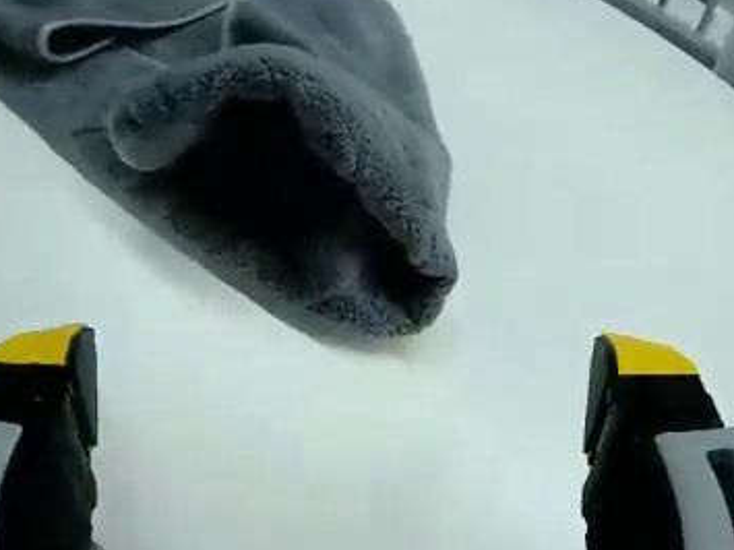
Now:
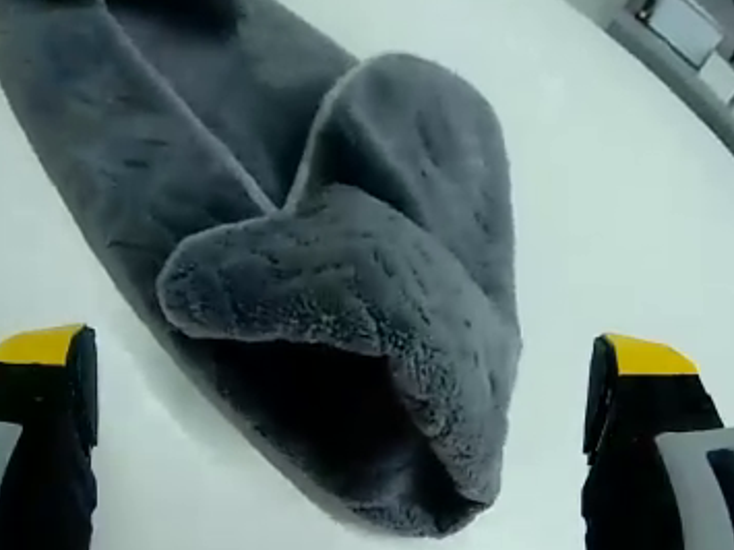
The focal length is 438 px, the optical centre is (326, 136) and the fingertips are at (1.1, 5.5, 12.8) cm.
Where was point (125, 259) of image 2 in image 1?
[84, 144]
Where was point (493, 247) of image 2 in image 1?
[407, 94]
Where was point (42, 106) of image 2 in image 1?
[0, 67]
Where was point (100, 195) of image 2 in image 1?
[57, 107]
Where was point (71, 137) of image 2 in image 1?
[27, 78]
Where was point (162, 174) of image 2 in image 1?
[107, 80]
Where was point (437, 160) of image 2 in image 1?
[337, 36]
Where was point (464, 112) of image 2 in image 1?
[358, 3]
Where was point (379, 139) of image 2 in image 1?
[280, 22]
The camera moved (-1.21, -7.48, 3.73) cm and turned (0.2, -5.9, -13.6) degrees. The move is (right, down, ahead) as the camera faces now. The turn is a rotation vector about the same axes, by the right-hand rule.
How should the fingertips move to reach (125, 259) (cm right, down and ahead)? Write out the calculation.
Match in image 1: (84, 144)
Lens distortion: too large to triangulate
Depth ≈ 17.2 cm
Right of the camera ≈ -8.8 cm
Down from the camera ≈ 5.4 cm
Offset = (right, down, depth) - fingertips = (-8.8, 5.4, 17.2) - (1.1, 5.5, 12.8) = (-9.9, -0.1, 4.4) cm
Between the fingers? no
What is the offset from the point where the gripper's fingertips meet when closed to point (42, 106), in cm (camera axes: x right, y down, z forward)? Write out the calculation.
Match in image 1: (0, 67)
Lens distortion: too large to triangulate
Depth ≈ 21.4 cm
Right of the camera ≈ -16.4 cm
Down from the camera ≈ -1.7 cm
Offset = (right, down, depth) - fingertips = (-16.4, -1.7, 21.4) - (1.1, 5.5, 12.8) = (-17.5, -7.2, 8.6) cm
Between the fingers? no
